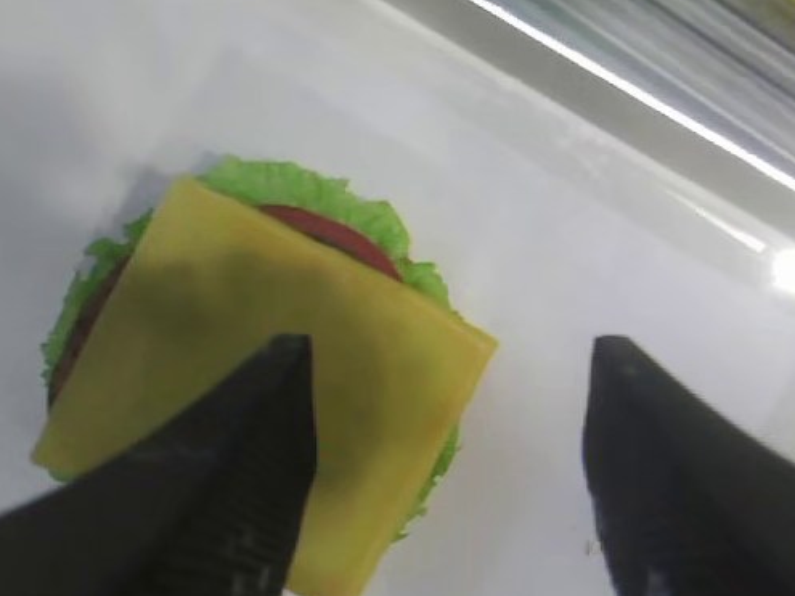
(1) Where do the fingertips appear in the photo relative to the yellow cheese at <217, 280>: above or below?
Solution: below
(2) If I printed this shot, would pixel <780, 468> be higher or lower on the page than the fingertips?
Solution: lower
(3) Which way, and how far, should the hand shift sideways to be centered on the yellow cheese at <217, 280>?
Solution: left by 5.8 cm
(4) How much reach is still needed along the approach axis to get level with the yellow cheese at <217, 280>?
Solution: 7.6 cm
